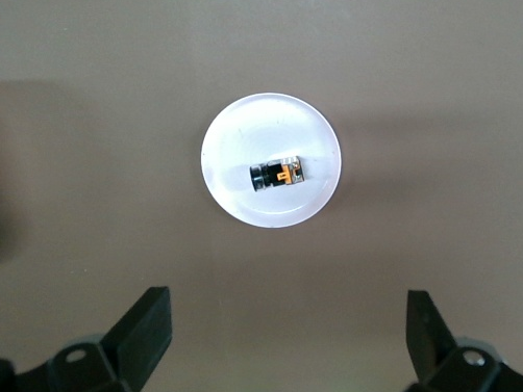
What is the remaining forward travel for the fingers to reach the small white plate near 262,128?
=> Still 38.6 cm.
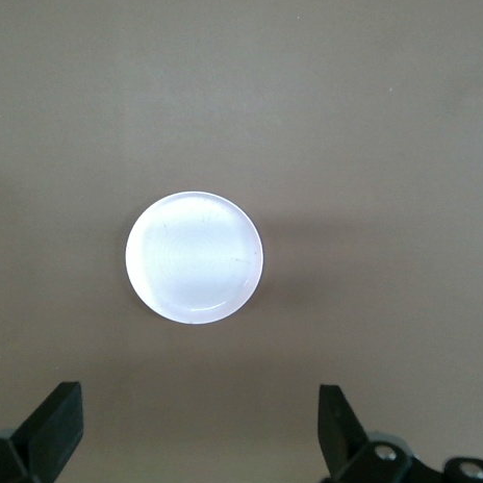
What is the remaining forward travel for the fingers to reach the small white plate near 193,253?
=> Still 39.9 cm.
